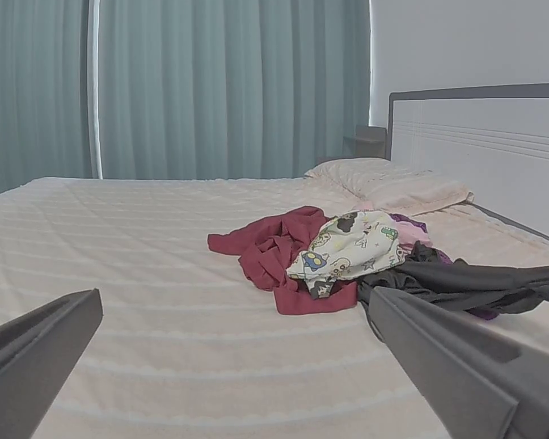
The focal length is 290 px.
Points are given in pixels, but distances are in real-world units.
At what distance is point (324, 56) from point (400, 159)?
81.9cm

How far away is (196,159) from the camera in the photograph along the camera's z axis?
1.784 metres

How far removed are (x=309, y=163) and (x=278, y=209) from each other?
0.955m

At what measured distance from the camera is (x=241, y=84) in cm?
165.8

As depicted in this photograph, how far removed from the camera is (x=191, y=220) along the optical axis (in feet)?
3.142

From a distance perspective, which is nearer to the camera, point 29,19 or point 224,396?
point 224,396

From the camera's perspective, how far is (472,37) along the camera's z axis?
2.947 ft

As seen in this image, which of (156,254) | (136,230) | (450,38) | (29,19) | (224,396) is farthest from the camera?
(29,19)

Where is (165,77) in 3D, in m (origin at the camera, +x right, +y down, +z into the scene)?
(-0.661, -0.849, 1.565)

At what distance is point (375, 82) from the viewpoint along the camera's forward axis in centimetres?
172.0

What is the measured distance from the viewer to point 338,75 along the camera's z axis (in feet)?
5.780

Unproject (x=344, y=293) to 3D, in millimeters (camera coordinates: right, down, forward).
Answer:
(136, 145, 579)

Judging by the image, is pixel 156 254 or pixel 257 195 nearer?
pixel 156 254

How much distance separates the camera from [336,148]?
196.6cm

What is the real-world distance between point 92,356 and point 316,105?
1.796 metres

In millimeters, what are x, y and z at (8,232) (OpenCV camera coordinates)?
(-820, 89, 711)

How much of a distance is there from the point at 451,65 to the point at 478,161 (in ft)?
1.407

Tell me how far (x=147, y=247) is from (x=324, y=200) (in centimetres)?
67.3

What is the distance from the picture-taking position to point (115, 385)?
36.2 cm

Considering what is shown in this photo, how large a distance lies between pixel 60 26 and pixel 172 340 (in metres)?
2.033

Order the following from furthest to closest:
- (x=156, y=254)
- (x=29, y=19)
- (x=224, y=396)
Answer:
(x=29, y=19), (x=156, y=254), (x=224, y=396)

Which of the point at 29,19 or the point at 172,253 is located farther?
the point at 29,19

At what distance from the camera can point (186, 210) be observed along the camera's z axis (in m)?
1.055
